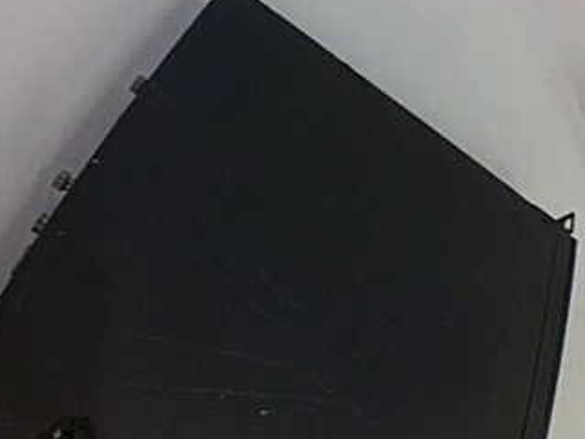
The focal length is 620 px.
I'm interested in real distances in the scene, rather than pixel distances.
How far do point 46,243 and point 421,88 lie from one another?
0.301 metres

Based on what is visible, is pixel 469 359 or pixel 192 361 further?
pixel 469 359

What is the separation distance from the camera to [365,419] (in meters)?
0.286

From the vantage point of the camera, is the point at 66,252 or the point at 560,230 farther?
the point at 560,230

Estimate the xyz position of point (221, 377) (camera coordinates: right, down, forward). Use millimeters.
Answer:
(-31, 68, 262)

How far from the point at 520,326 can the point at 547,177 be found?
180mm

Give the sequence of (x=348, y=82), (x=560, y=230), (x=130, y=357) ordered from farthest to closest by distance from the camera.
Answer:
(x=560, y=230) > (x=348, y=82) > (x=130, y=357)

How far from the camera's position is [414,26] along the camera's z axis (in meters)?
0.467

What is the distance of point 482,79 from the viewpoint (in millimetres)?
485

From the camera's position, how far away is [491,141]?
0.462 meters

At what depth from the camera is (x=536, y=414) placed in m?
0.335

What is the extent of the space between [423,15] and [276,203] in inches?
10.26

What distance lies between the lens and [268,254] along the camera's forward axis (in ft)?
0.963

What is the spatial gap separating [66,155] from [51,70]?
0.168 feet

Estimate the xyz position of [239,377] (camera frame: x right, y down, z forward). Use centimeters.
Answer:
(-2.4, 6.9, 26.6)

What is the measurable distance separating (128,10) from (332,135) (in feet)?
0.480

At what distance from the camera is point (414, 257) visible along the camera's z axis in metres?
0.332

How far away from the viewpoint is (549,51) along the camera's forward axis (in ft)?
1.810

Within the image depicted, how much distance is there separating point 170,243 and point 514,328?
0.208 m

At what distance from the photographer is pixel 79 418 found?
229 mm

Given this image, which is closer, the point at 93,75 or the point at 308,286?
the point at 308,286

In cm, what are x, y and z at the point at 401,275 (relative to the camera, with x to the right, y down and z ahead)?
(5.7, 3.0, 32.4)

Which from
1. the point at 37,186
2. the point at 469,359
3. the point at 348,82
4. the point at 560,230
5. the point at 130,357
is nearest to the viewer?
the point at 130,357
